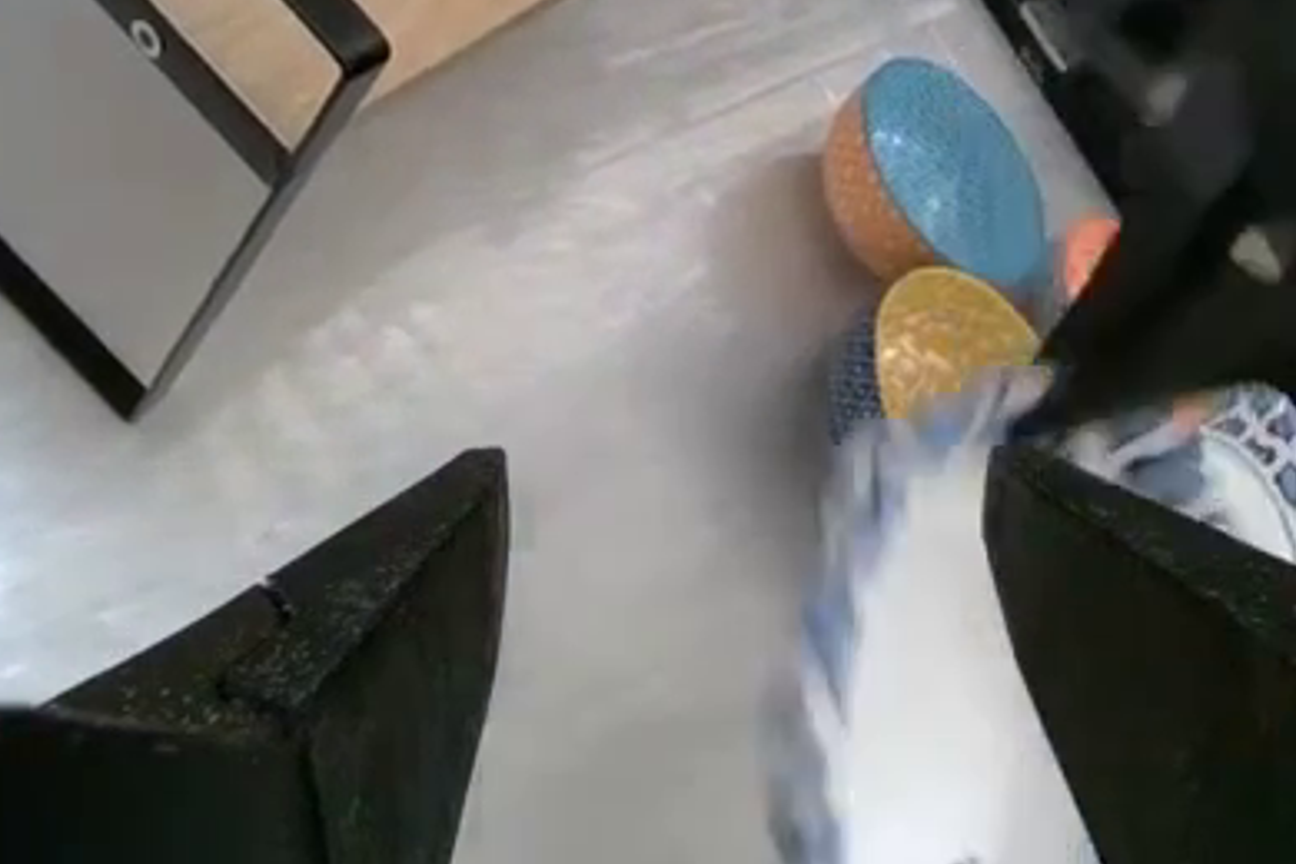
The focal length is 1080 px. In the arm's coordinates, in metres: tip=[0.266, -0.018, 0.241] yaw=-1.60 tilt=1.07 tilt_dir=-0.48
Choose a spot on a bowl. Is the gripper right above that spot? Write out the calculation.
Bowl: at (932, 187)
Where the gripper would land: (105, 778)
Error right in the picture ≈ 0.286 m
Error up in the picture ≈ 0.281 m
Picture right, in the arm's axes = (cos(yaw), sin(yaw)) = (cos(-1.60), sin(-1.60)) = (-0.029, -1.000)
Picture up, in the arm's axes = (-sin(yaw), cos(yaw)) = (1.000, -0.029)
Move = error right * picture right + error up * picture up = 0.286 * (-0.029, -1.000) + 0.281 * (1.000, -0.029) = (0.273, -0.294) m
New position = tip + move = (0.266, -0.018) + (0.273, -0.294) = (0.539, -0.312) m
Distance to move = sqrt(0.273^2 + (-0.294)^2) = 0.401 m
Lined up (within 0.02 m)? 0.401 >= 0.02, so no
